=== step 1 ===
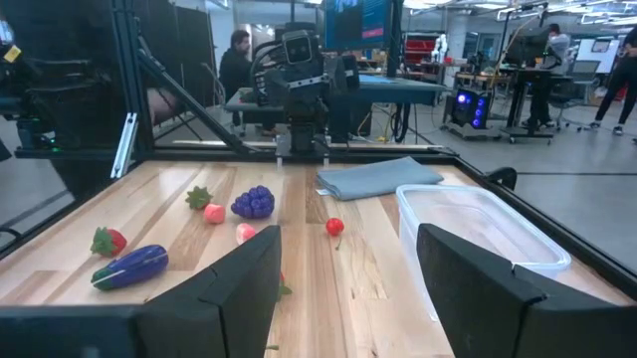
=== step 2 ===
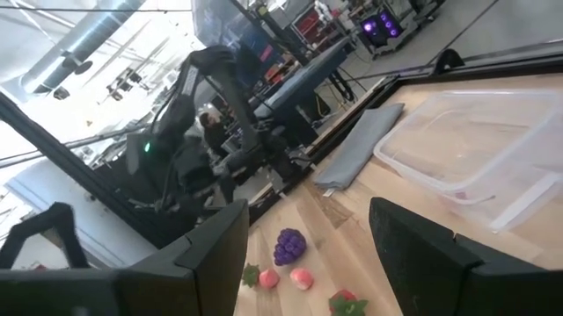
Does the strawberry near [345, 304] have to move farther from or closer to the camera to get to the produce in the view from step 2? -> farther
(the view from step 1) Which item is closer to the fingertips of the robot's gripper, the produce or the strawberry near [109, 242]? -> the produce
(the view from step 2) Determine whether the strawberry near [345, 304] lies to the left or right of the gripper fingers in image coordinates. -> right
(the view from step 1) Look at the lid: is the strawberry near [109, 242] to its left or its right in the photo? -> left
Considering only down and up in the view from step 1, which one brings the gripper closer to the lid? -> down
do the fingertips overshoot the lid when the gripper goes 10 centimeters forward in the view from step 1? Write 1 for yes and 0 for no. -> 0
